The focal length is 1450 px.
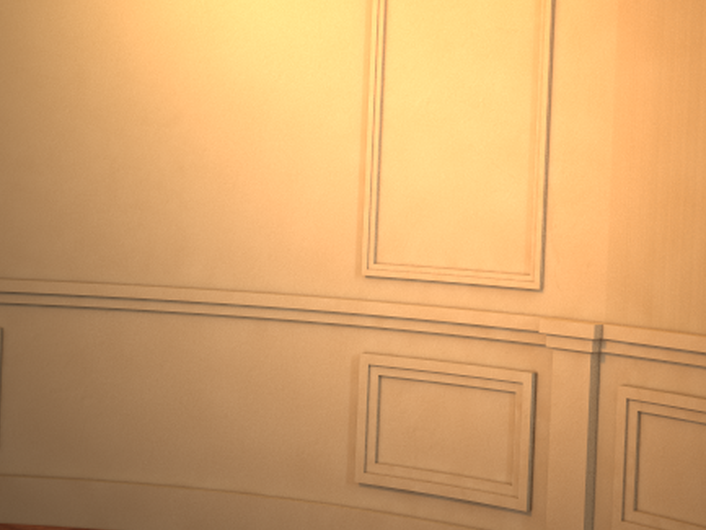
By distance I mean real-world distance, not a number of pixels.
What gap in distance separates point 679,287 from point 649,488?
0.61m

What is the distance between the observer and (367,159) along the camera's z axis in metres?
4.97

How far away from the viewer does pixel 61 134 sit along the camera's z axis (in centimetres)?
540

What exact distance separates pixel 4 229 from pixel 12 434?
0.75 meters

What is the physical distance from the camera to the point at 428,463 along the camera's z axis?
4.89 m

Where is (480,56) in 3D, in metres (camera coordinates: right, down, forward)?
(0.42, -0.69, 4.74)

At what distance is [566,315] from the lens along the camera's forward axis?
4529mm

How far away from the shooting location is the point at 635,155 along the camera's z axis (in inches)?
170

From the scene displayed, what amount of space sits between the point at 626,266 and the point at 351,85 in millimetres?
1241

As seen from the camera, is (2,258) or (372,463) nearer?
(372,463)

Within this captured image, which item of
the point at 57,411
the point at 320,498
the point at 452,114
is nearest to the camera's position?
the point at 452,114

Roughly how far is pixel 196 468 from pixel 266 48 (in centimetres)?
153

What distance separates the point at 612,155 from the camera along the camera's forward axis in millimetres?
4389

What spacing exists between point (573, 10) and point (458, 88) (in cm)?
50

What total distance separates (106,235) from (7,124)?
549 millimetres

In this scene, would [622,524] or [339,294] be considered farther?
[339,294]

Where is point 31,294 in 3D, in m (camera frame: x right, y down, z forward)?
(-1.16, 0.10, 5.43)

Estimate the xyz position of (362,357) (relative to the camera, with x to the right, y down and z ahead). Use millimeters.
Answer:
(37, 316, 4994)

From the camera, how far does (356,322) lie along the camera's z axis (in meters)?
5.01

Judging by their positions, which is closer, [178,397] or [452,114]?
[452,114]

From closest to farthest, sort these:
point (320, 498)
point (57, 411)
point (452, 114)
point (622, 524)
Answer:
point (622, 524) → point (452, 114) → point (320, 498) → point (57, 411)

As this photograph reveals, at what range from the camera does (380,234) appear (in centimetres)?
498

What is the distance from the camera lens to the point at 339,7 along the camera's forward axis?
503 cm
